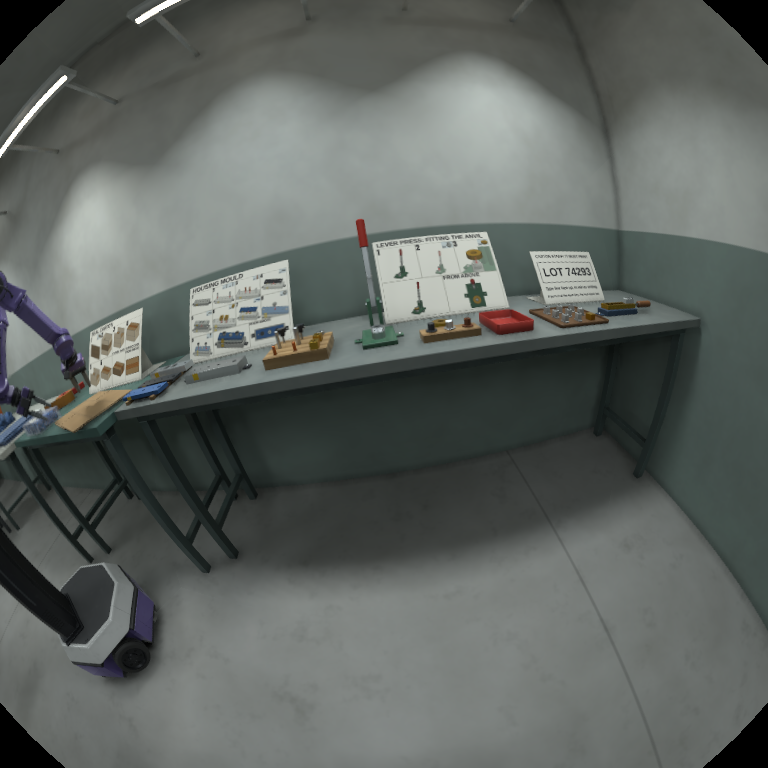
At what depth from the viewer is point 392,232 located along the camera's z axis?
1000 millimetres

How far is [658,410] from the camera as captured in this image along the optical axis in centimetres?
89.7

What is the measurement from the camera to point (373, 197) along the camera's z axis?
939 mm

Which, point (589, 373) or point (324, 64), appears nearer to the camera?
point (324, 64)

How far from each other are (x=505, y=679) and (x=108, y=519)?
2242 millimetres

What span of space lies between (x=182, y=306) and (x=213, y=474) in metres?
0.914

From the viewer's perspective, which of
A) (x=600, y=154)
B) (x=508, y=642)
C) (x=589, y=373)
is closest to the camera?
(x=508, y=642)

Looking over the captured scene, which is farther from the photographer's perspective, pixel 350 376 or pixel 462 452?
pixel 462 452

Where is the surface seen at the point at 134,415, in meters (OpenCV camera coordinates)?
(-0.738, 0.093, 0.672)

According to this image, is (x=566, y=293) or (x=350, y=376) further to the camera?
(x=566, y=293)

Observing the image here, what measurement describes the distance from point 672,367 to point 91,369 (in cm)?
249.8

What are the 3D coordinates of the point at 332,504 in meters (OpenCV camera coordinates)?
(-0.242, 0.567, 1.324)

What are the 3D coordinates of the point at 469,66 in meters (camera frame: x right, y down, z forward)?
(0.343, -1.275, 0.683)

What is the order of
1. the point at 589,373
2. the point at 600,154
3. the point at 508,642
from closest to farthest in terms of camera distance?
1. the point at 508,642
2. the point at 600,154
3. the point at 589,373

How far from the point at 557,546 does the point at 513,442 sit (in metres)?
0.634

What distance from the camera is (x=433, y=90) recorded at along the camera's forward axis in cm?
74.5

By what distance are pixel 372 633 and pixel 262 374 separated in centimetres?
87.8

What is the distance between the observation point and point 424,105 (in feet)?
2.550

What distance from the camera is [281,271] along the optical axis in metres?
0.955

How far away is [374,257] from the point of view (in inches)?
40.81

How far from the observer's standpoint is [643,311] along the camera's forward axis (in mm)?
772

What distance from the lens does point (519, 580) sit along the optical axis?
2.700 ft

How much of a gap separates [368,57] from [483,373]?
1.442 meters
